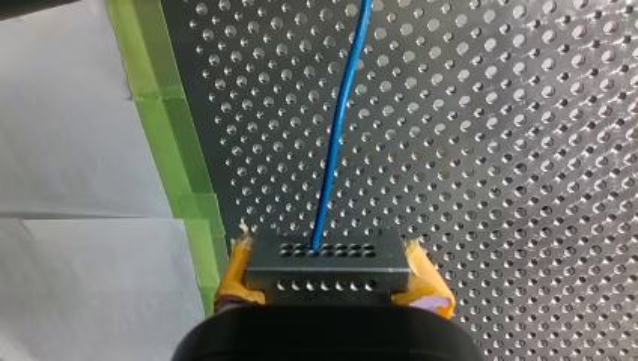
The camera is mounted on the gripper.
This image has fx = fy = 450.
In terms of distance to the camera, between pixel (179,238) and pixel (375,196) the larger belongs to pixel (179,238).
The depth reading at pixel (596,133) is 349 millimetres.
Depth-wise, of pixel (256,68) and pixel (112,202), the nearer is pixel (256,68).
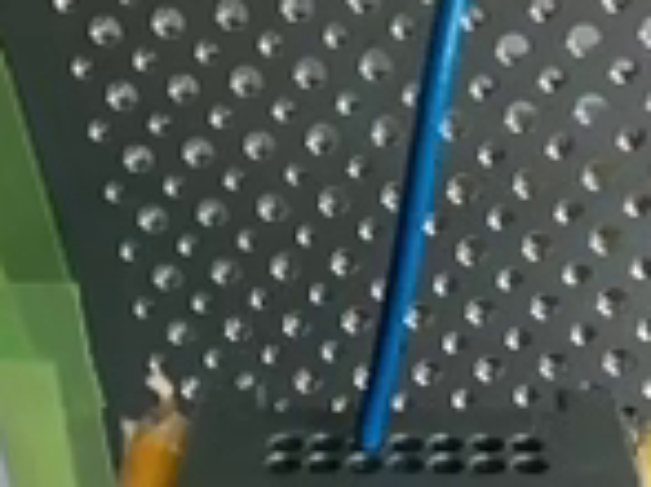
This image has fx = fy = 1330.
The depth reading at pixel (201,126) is 406 millimetres.
